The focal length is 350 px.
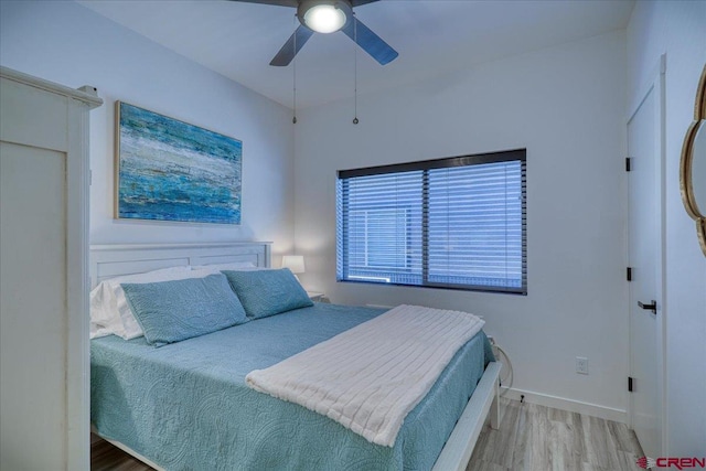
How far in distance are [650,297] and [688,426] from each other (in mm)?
784

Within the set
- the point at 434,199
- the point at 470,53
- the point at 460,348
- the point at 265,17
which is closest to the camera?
the point at 460,348

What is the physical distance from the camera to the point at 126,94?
2432 mm

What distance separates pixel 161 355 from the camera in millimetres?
1715

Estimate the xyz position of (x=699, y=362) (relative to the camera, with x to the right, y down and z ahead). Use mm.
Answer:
(1255, 459, 1259)

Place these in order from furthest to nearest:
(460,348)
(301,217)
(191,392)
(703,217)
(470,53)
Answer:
(301,217) → (470,53) → (460,348) → (191,392) → (703,217)

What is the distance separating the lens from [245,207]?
341 cm

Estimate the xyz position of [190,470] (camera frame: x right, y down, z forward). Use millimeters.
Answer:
(-693, 1001, 1482)

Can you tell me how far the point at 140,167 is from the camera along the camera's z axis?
2.50m

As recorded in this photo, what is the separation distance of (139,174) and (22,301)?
6.22 feet

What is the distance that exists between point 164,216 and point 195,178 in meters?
0.42

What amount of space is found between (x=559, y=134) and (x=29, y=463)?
3.31m

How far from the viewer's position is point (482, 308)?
2.98m

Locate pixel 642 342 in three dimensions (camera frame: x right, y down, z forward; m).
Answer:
(1.74, 0.64, 2.10)

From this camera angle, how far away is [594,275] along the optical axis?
2566 mm

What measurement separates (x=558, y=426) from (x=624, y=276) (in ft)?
3.76

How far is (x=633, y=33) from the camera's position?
89.0 inches

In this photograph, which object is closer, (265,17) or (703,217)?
(703,217)

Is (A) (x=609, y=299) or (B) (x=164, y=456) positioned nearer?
(B) (x=164, y=456)

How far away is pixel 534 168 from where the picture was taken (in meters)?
2.78

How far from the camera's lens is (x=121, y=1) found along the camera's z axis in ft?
7.07

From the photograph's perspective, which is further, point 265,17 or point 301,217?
point 301,217

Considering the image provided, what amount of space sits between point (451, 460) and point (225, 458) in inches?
34.9
